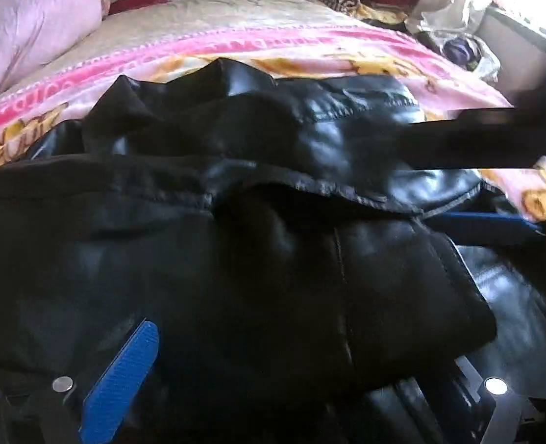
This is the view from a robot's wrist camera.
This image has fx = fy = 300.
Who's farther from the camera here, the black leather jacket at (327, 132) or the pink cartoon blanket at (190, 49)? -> pink cartoon blanket
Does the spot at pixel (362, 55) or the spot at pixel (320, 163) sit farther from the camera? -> spot at pixel (362, 55)
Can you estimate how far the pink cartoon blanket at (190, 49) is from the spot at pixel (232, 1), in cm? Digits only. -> 86.4
